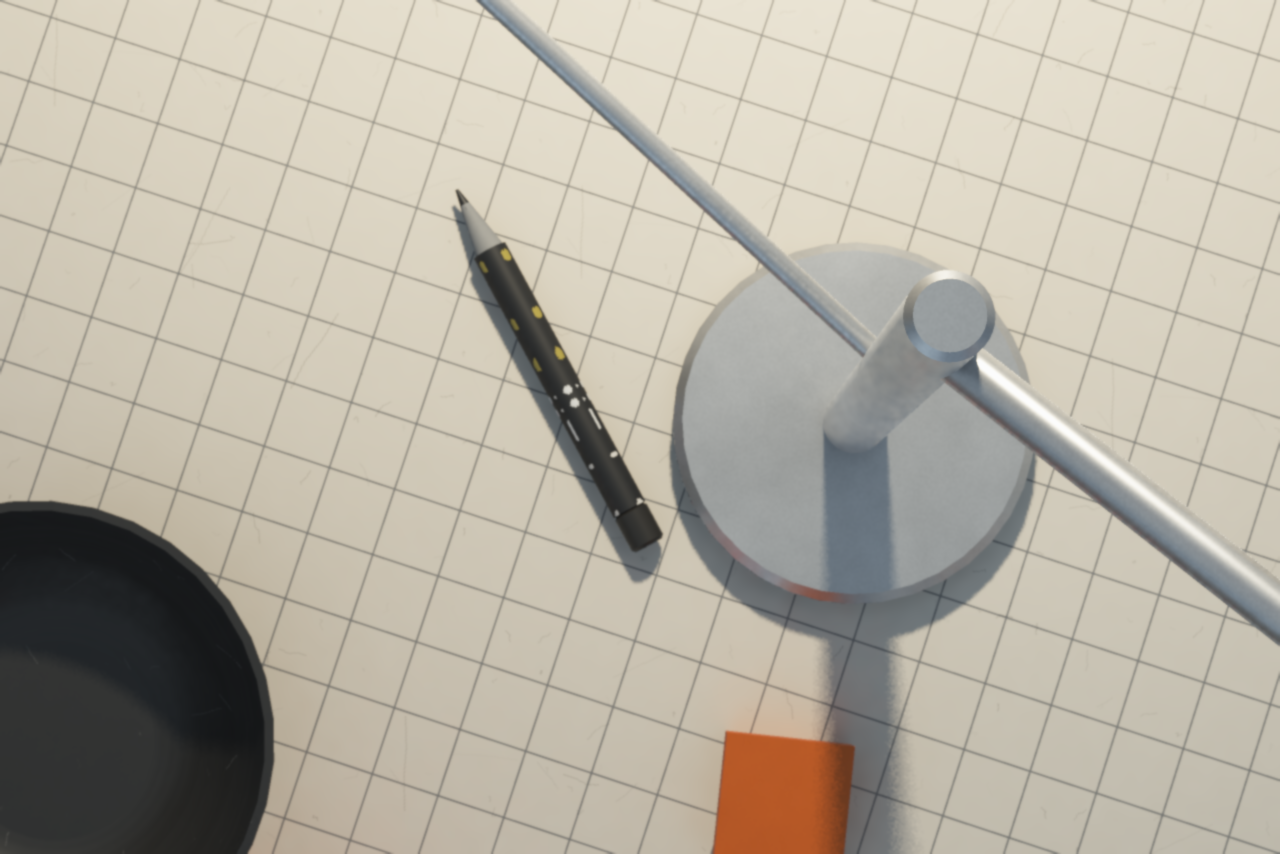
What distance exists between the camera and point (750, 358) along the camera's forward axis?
0.987 meters

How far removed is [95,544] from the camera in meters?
0.970

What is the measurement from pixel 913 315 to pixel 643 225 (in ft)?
1.110

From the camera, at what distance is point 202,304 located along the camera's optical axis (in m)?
1.003

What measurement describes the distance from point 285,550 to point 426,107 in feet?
0.490

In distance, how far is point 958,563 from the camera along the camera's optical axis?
0.984 m

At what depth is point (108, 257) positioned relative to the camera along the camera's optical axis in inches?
39.54

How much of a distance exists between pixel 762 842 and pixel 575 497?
0.411 feet

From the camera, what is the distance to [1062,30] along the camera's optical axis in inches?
39.72

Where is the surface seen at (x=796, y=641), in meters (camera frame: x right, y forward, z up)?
(0.050, 0.995, -0.068)

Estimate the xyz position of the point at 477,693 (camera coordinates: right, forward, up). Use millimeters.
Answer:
(-52, 994, -85)

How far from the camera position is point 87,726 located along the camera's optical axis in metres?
0.990

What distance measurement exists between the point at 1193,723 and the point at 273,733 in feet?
0.952

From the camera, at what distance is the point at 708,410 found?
98.6 cm

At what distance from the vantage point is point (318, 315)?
1.003 meters

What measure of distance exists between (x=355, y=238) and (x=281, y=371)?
4.9 cm

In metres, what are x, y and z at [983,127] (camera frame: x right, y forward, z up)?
(0.111, 1.007, 0.096)

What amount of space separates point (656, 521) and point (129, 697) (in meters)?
0.176
